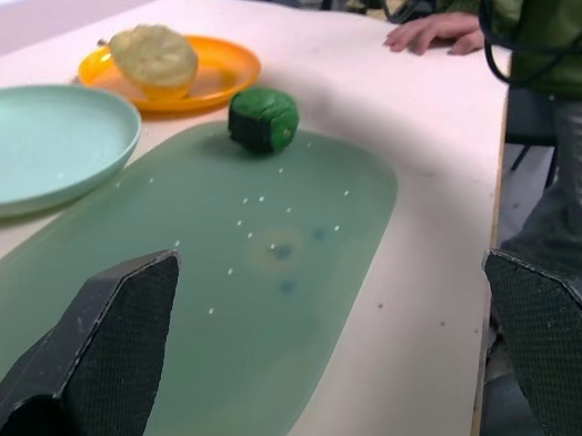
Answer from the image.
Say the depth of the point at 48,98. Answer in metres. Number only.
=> 0.416
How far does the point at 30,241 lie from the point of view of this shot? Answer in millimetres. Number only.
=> 283
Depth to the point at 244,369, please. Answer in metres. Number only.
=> 0.220
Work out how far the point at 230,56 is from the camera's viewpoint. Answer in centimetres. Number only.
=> 54.3
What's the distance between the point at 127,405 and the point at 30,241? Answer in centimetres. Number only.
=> 25.6
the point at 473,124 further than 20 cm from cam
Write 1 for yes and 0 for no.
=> 1
